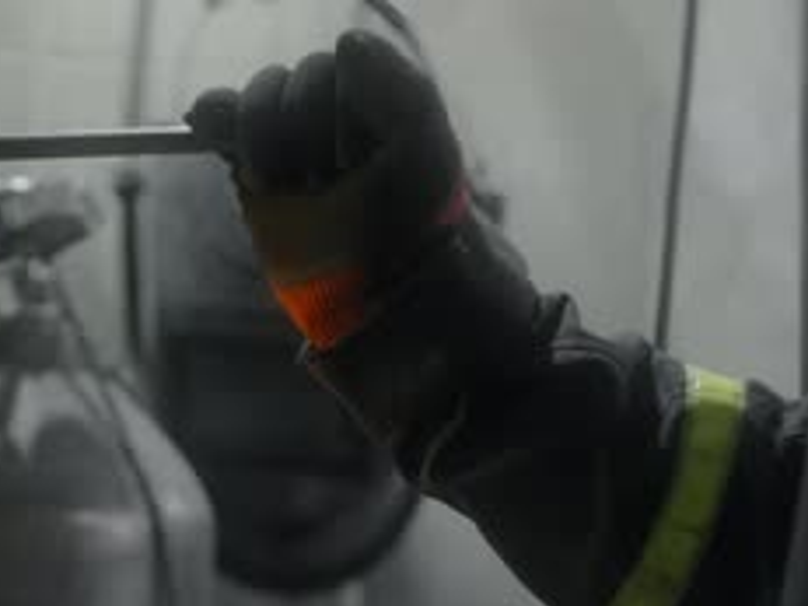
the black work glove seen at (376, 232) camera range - 2.62 m
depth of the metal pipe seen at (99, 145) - 2.64 m
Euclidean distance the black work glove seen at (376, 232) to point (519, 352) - 0.12 m
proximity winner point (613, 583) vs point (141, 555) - point (613, 583)
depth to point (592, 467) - 2.62 m
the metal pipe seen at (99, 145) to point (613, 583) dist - 0.42 m
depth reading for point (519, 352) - 2.65 m
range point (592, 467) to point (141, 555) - 1.15 m
